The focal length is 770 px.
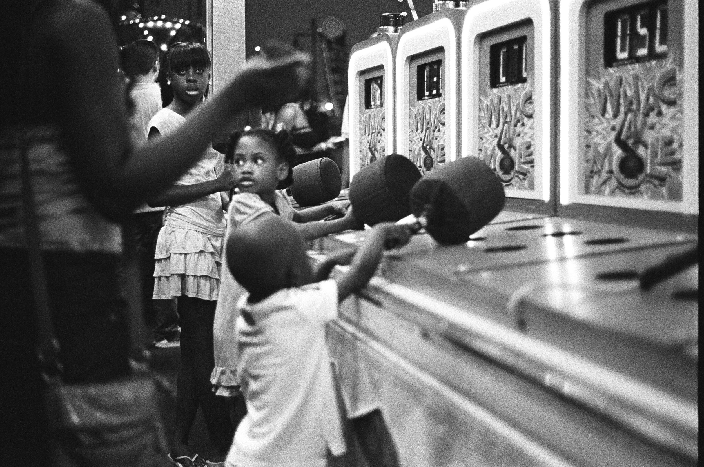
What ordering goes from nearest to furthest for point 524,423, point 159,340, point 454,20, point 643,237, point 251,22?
point 524,423, point 643,237, point 454,20, point 159,340, point 251,22

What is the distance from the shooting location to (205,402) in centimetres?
240

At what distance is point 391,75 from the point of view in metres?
2.84

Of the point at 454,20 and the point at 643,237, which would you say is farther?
the point at 454,20

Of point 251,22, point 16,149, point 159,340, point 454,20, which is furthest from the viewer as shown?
point 251,22

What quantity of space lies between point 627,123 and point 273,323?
85 centimetres

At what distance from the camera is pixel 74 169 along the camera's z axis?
70cm

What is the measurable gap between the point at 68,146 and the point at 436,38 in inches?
74.7

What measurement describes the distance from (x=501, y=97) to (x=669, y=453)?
1.48m

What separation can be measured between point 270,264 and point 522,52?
3.16 ft

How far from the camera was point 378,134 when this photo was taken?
2.99 metres

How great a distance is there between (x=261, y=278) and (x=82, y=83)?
2.93 feet

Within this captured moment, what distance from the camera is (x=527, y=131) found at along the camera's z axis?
2.01m

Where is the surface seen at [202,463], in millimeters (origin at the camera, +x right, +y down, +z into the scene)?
(-473, 724, 2424)

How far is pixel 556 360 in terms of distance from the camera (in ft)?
3.15

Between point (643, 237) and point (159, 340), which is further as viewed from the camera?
point (159, 340)

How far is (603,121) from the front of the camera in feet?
5.64

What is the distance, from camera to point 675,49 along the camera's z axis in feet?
4.84

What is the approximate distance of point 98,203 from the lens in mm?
725

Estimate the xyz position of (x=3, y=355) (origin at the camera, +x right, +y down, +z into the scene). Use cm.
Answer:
(-33, 12, 73)

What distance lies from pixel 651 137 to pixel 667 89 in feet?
0.34

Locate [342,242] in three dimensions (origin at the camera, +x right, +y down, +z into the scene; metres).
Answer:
(-0.02, 0.02, 2.02)

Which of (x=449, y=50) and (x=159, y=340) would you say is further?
(x=159, y=340)
